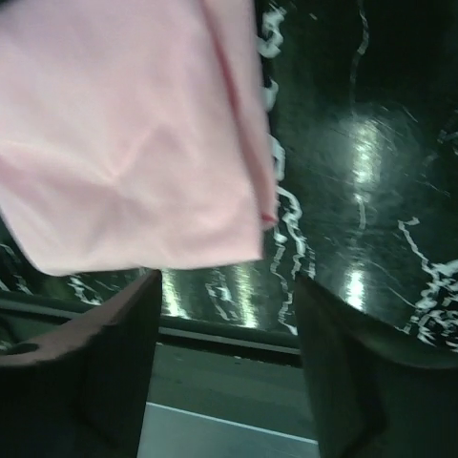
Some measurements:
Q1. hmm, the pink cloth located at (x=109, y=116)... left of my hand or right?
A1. left

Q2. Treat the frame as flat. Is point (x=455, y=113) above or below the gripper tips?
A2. above

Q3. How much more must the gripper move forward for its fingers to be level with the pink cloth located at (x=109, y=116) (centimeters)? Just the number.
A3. 10.8

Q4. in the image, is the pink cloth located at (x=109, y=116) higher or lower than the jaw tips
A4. higher

